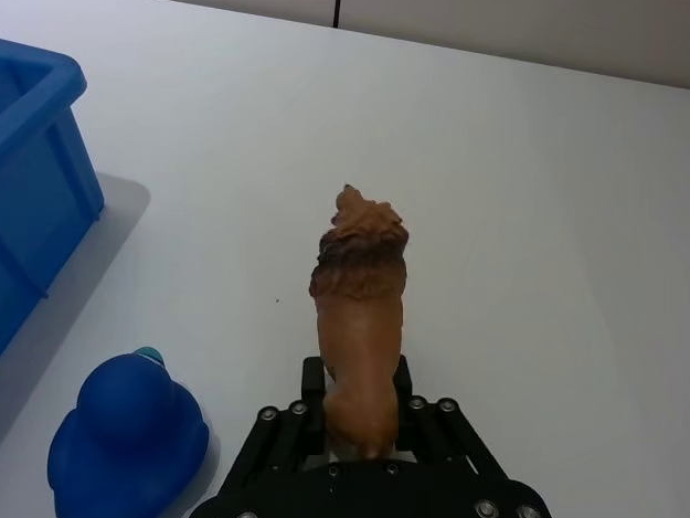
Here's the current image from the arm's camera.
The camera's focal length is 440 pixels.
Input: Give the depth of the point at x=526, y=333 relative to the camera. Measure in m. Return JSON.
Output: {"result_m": 0.212}
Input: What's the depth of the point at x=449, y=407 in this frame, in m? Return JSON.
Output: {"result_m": 0.144}
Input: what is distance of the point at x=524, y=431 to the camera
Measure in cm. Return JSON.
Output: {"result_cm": 18.2}
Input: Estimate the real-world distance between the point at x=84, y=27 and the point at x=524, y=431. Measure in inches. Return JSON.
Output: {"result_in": 15.7}
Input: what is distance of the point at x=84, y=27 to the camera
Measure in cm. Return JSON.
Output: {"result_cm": 32.8}
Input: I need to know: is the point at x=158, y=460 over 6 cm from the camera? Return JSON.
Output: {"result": true}
